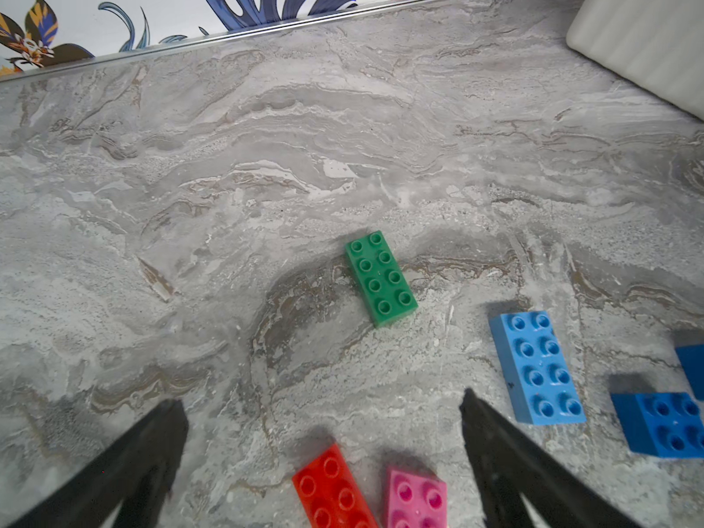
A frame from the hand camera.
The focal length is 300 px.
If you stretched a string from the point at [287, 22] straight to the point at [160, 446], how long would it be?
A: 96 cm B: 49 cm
B: 49 cm
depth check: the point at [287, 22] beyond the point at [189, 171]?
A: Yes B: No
A: Yes
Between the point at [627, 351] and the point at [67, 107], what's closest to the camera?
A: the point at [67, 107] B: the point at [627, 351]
B: the point at [627, 351]
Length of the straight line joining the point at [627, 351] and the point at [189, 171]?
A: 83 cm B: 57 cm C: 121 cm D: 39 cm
D: 39 cm
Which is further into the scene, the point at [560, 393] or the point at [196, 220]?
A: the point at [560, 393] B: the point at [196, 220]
B: the point at [196, 220]
